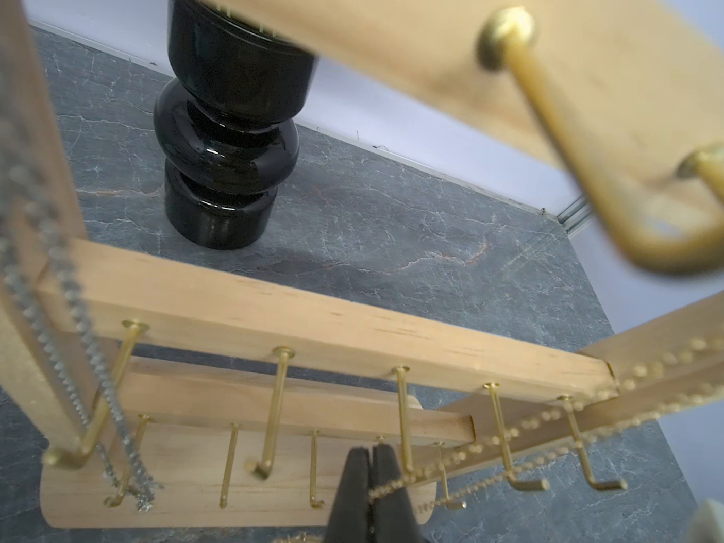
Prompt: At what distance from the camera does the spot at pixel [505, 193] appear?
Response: around 0.637 meters

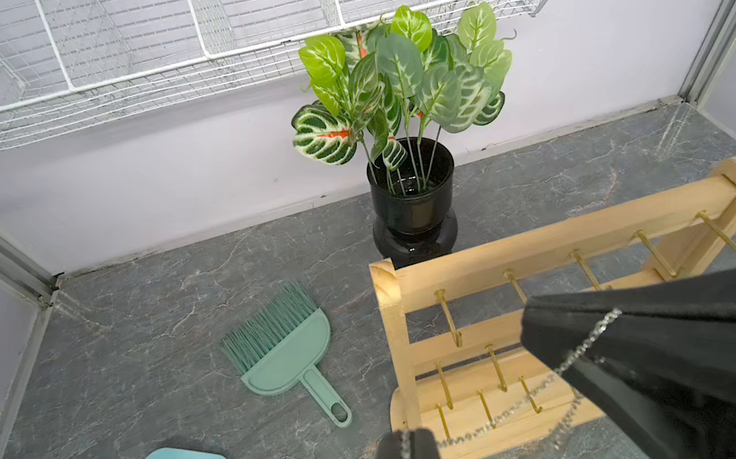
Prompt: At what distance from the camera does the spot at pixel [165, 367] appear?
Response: around 0.507 meters

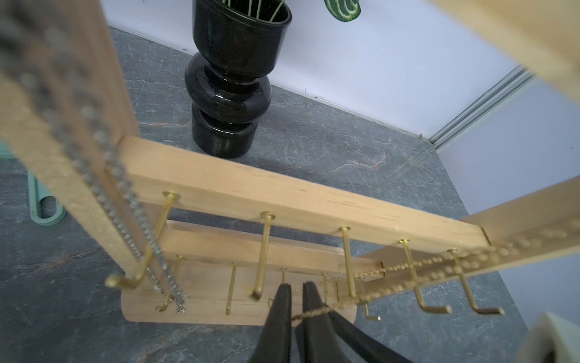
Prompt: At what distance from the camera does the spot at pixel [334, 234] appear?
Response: around 0.109 meters

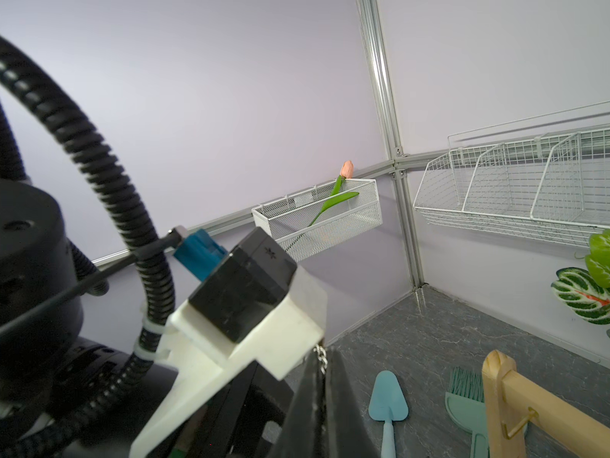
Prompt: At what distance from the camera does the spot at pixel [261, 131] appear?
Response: around 0.615 meters

